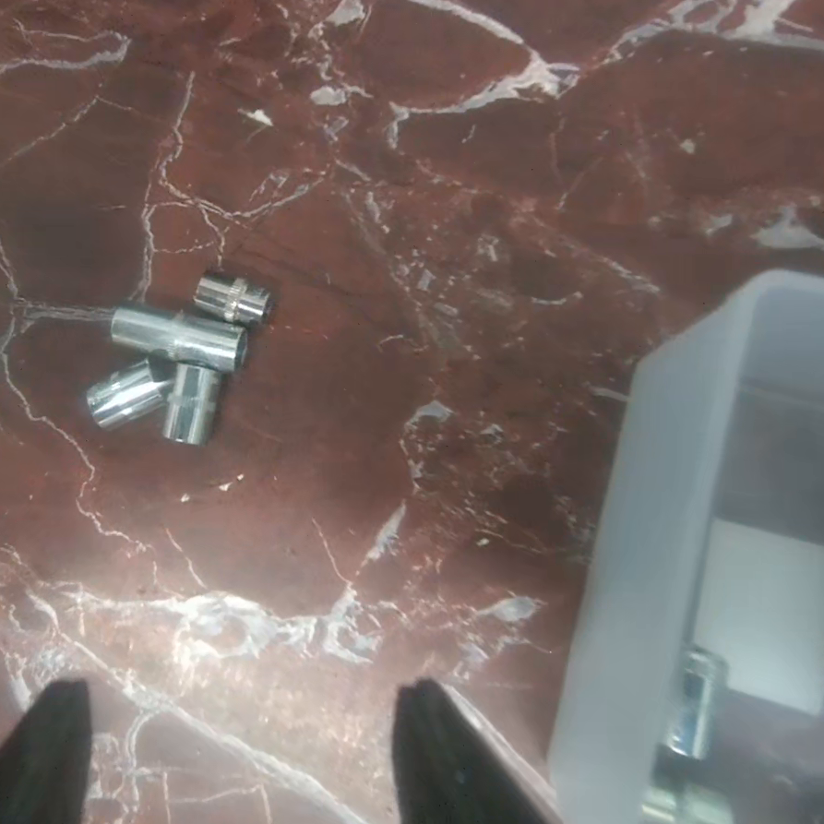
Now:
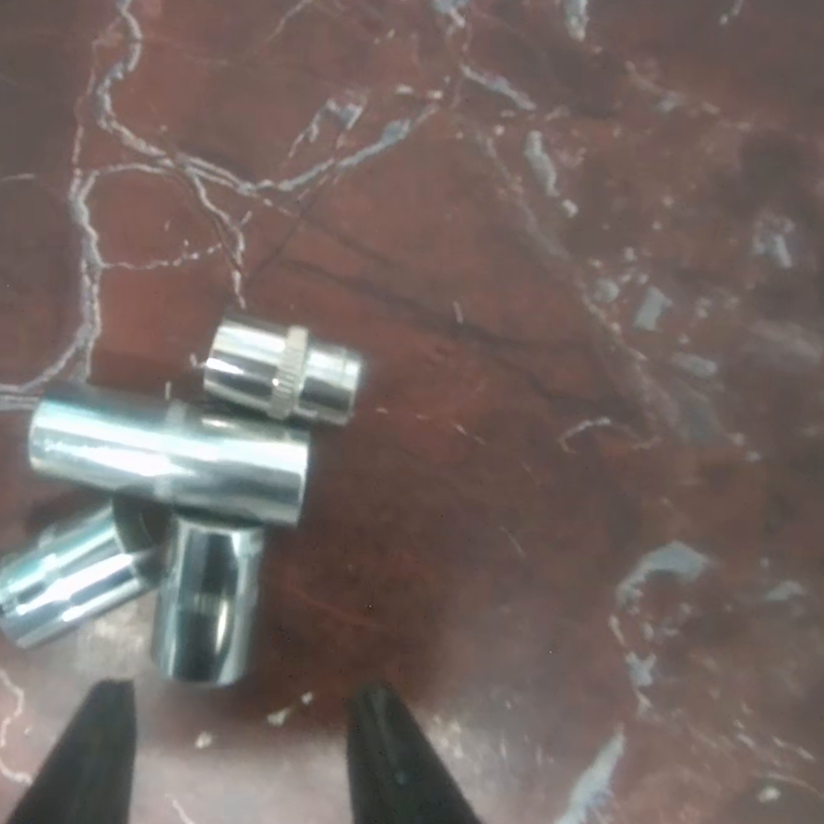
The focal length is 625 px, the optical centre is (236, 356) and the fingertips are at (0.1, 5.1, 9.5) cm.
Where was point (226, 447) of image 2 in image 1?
[202, 330]
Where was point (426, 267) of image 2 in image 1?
[312, 255]
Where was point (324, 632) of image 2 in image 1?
[251, 442]
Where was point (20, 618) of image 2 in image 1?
[99, 408]
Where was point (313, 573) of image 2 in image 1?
[247, 410]
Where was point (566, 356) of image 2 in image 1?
[381, 302]
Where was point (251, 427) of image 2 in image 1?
[214, 322]
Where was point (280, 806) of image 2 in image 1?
[222, 537]
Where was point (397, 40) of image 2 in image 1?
[305, 146]
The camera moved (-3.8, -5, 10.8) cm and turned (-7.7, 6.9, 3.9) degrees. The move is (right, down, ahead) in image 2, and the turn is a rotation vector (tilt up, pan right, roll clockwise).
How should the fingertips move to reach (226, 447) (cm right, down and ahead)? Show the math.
In image 1: (202, 330)
Lens distortion: small
Corrected for the turn = (202, 330) rotated by (7.7, -6.9, -3.9) degrees = (120, 249)
Disparity in y = 249 - 447 = -198 px
Pixels from centre = 249 - 356 = -107 px
Depth = (focal length * move down - pixels from centre * move ahead) / disparity = (625 * (-5) - (-107) * 10.8) / (-198) = (-3125 - (-1155.6)) / (-198) = -1969.4 / (-198) = 9.9 cm
Right of the camera = (x - centre x) * depth / focal length = (226 - 236) * 9.9 / 625 = -0.2 cm
Down from the camera = (y - centre y) * depth / focal length = (447 - 356) * 9.9 / 625 = 1.4 cm
From the fingertips = (right, down, depth) - fingertips = (-0.2, 1.4, 9.9) - (0.1, 5.1, 9.5) = (-0.3, -3.7, 0.4) cm
Between the fingers? no
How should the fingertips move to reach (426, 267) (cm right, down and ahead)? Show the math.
In image 1: (312, 255)
Lens distortion: small
Corrected for the turn = (312, 255) rotated by (7.7, -6.9, -3.9) degrees = (227, 165)
Disparity in x = 227 - 426 = -199 px
Pixels from centre = 227 - 236 = -9 px
Depth = (focal length * move right - pixels from centre * move ahead) / disparity = (625 * (-3.8) - (-9) * 10.8) / (-199) = (-2375 - (-97.2)) / (-199) = -2277.8 / (-199) = 11.4 cm
Right of the camera = (x - centre x) * depth / focal length = (426 - 236) * 11.4 / 625 = 3.5 cm
Down from the camera = (y - centre y) * depth / focal length = (267 - 356) * 11.4 / 625 = -1.6 cm
From the fingertips = (right, down, depth) - fingertips = (3.5, -1.6, 11.4) - (0.1, 5.1, 9.5) = (3.4, -6.7, 1.9) cm
Between the fingers? no
